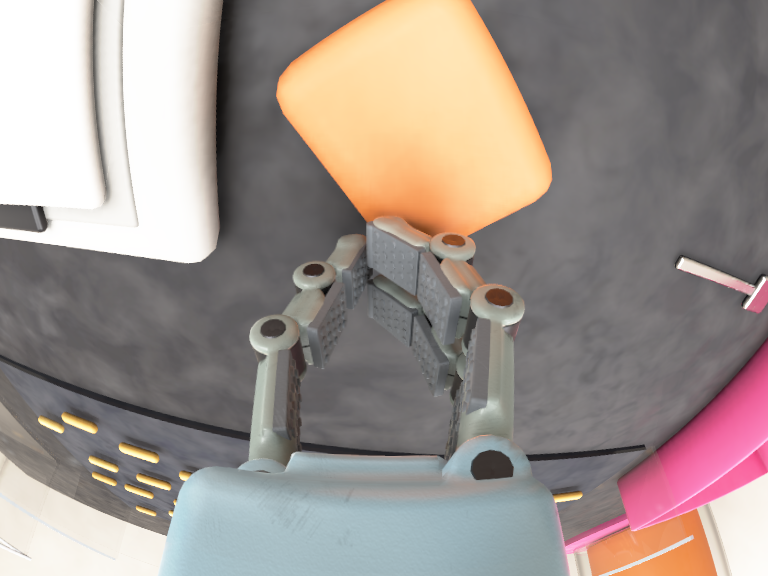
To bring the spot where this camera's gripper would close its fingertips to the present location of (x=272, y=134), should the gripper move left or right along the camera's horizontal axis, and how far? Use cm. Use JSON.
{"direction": "left", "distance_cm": 4.4}

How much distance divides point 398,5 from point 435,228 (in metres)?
0.081

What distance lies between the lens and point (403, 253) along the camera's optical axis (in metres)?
0.117

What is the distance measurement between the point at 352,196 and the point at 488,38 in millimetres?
75

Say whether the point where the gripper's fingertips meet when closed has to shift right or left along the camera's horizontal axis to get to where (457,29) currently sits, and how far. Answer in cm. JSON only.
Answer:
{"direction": "right", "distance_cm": 2.5}

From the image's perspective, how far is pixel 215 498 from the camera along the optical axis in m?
0.047

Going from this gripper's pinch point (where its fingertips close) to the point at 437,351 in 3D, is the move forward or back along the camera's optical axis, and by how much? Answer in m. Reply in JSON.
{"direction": "back", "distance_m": 0.032}

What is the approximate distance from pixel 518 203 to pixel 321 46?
0.090 m

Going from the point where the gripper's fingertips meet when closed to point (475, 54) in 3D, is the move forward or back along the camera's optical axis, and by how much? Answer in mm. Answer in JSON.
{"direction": "back", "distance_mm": 50}

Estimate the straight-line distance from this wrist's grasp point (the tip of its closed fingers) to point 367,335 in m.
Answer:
0.075

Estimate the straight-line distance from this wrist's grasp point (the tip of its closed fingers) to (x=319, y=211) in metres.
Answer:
0.040

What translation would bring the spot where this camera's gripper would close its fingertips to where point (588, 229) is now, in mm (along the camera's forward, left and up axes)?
(19, -107, 20)

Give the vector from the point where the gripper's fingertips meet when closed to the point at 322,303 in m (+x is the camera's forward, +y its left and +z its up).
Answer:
(-0.034, 0.017, -0.015)

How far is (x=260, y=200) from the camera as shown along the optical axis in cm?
15.6

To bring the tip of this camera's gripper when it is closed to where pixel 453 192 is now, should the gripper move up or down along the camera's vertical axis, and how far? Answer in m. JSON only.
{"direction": "up", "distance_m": 0.024}

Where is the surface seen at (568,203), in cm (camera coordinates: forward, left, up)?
(15.6, -8.9, 4.1)

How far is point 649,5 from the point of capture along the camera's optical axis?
0.302 feet

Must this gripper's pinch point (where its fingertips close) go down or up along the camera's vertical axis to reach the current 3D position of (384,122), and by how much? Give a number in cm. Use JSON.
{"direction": "up", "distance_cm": 4.4}

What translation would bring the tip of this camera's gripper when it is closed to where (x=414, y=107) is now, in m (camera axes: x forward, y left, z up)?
(-0.039, -0.012, 0.048)

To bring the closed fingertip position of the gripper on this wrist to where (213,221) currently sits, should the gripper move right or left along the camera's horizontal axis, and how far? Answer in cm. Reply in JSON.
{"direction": "left", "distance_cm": 7.2}
